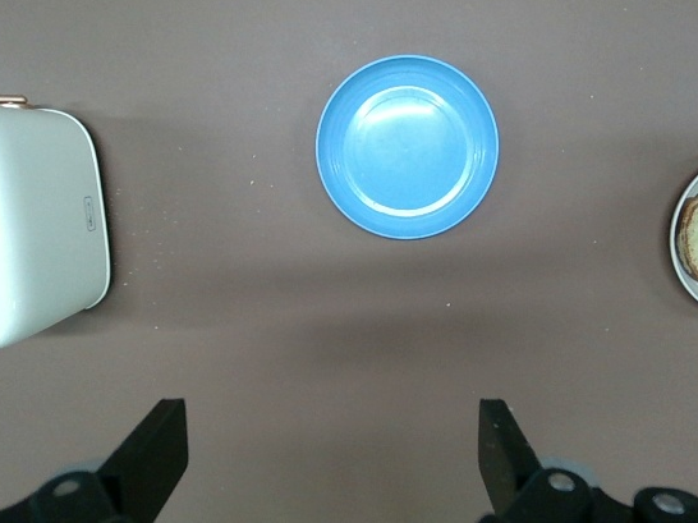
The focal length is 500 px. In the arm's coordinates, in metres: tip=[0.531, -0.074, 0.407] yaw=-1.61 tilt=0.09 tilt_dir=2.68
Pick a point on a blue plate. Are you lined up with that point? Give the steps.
Blue plate: at (408, 132)
Where the gripper would land: (369, 216)
Offset right in the picture ≈ 0.043 m
Offset up in the picture ≈ 0.093 m
Picture right, in the arm's axes = (cos(yaw), sin(yaw)) = (cos(-1.61), sin(-1.61)) = (-0.039, -0.999)
Picture up, in the arm's axes = (-sin(yaw), cos(yaw)) = (0.999, -0.039)
Move = offset right × picture right + offset up × picture up = 0.043 × (-0.039, -0.999) + 0.093 × (0.999, -0.039) = (0.091, -0.047) m
New position = tip + move = (0.531, -0.074) + (0.091, -0.047) = (0.622, -0.121) m
Distance to move = √(0.091² + (-0.047)²) = 0.102 m
Lined up (within 0.02 m)? 0.102 ≥ 0.02, so no
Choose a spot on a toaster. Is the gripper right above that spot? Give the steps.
Toaster: at (31, 235)
Where the gripper would land: (369, 216)
Offset right in the picture ≈ -0.304 m
Offset up in the picture ≈ 0.007 m (as if seen from straight overhead; perspective puts the point's pixel below the landing spot)
Picture right, in the arm's axes = (cos(yaw), sin(yaw)) = (cos(-1.61), sin(-1.61)) = (-0.039, -0.999)
Picture up, in the arm's axes = (-sin(yaw), cos(yaw)) = (0.999, -0.039)
Move = offset right × picture right + offset up × picture up = -0.304 × (-0.039, -0.999) + 0.007 × (0.999, -0.039) = (0.019, 0.303) m
New position = tip + move = (0.531, -0.074) + (0.019, 0.303) = (0.550, 0.229) m
Distance to move = √(0.019² + 0.303²) = 0.304 m
Lined up (within 0.02 m)? 0.304 ≥ 0.02, so no
